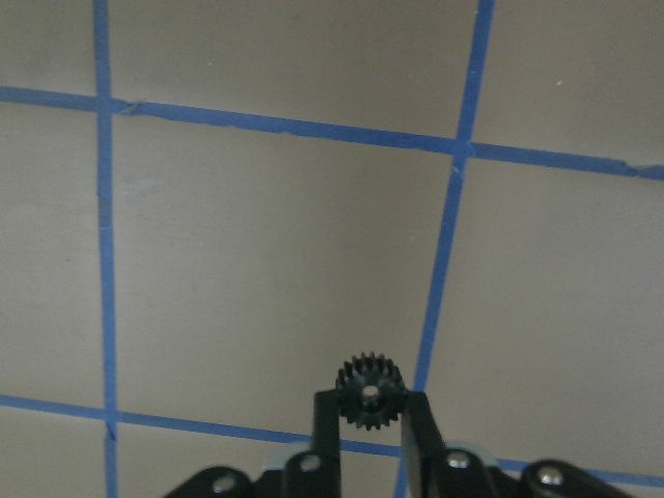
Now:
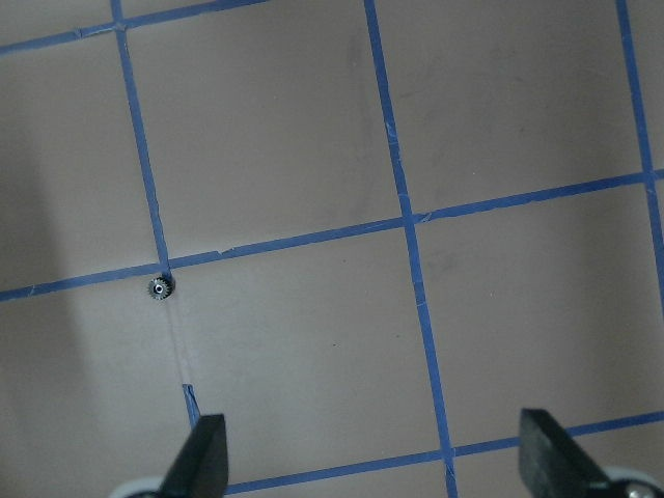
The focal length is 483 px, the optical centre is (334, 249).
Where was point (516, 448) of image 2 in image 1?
[196, 434]
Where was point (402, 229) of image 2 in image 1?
[93, 115]
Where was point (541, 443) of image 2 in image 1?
on the gripper
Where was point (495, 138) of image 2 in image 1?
[253, 17]
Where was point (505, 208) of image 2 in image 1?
[246, 129]
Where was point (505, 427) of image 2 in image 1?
[187, 407]
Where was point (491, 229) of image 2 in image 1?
[219, 154]
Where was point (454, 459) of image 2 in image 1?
[119, 424]
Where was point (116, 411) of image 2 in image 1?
out of view
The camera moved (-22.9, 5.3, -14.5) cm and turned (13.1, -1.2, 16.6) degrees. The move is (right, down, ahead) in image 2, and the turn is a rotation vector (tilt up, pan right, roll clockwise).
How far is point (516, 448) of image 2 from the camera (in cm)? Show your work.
Match in image 1: (196, 434)
Lens distortion: small
With the camera's turn undone = (196, 434) rotated by (-13.1, 1.2, -16.6) degrees = (272, 609)
Shift in x = 272 - 516 = -244 px
Pixels from centre = 272 - 334 = -62 px
Depth = (focal length · move right - pixels from centre · move ahead) / shift = (483 · (-22.9) - (-62) · (-14.5)) / (-244) = (-11060.7 - 899) / (-244) = -11959.7 / (-244) = 49.0 cm
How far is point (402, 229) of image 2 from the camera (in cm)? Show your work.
Match in image 1: (93, 115)
Lens distortion: small
With the camera's turn undone = (93, 115) rotated by (-13.1, 1.2, -16.6) degrees = (98, 298)
Shift in x = 98 - 402 = -304 px
Pixels from centre = 98 - 334 = -236 px
Depth = (focal length · move right - pixels from centre · move ahead) / shift = (483 · (-22.9) - (-236) · (-14.5)) / (-304) = (-11060.7 - 3422) / (-304) = -14482.7 / (-304) = 47.6 cm
